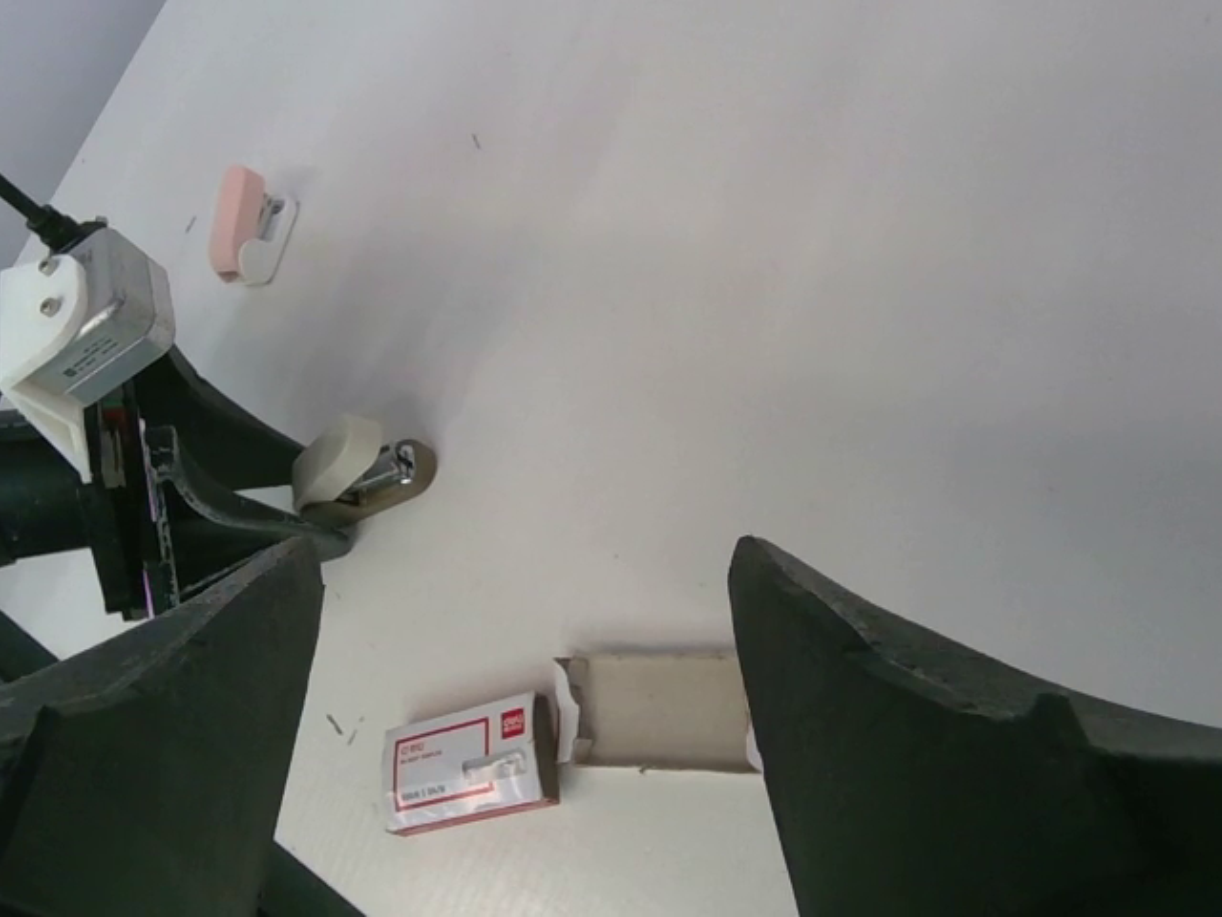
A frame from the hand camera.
Does the pink stapler seen at (254, 218) fit in 1 inch of space side to side? (Y/N) N.
Does the box seen at (468, 763) fit in 3 inches of space side to side? (Y/N) Y.
Please tell me whether the box seen at (468, 763) or the pink stapler seen at (254, 218) is farther from the camera. The pink stapler.
